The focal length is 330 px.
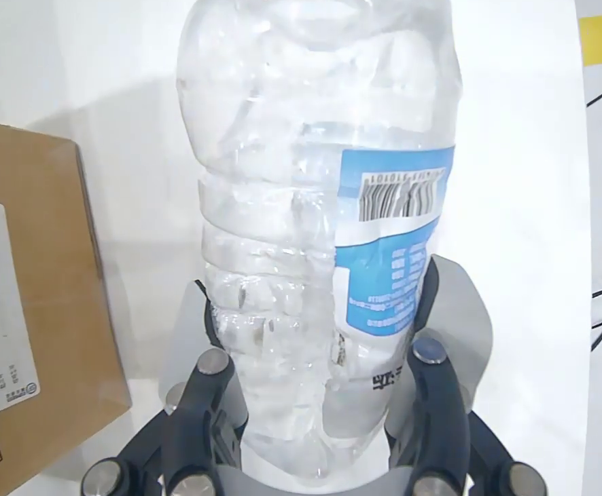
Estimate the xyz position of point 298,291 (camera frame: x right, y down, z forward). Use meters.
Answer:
(-0.001, 0.012, 0.086)

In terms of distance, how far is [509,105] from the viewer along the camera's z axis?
0.581ft

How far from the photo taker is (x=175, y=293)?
0.27 meters

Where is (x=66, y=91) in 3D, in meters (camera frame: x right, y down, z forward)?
(-0.193, -0.127, 0.281)

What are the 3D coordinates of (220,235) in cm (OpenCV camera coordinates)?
(-2.1, -0.3, 9.0)

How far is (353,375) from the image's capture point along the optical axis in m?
0.09

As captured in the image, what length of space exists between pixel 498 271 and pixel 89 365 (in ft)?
1.02

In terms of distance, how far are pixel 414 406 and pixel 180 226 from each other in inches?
8.93

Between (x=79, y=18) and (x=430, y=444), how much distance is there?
36.4 centimetres

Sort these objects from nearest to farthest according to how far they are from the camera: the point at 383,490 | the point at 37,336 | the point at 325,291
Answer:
the point at 383,490, the point at 325,291, the point at 37,336

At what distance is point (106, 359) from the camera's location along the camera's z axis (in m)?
0.29

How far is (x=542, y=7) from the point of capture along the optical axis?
16.6 cm

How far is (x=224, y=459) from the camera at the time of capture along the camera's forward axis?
0.239 feet

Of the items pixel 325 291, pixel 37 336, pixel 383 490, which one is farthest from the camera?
pixel 37 336

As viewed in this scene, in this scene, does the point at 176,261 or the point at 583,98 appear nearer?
the point at 583,98

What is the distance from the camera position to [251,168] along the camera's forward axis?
0.08m

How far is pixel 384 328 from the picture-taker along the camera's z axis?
3.35 inches

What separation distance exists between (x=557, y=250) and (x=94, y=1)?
0.38 m

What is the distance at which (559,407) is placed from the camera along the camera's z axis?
0.18 meters

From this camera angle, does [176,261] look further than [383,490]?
Yes

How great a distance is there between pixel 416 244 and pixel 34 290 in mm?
265

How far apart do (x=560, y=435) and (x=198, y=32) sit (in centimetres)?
27.4
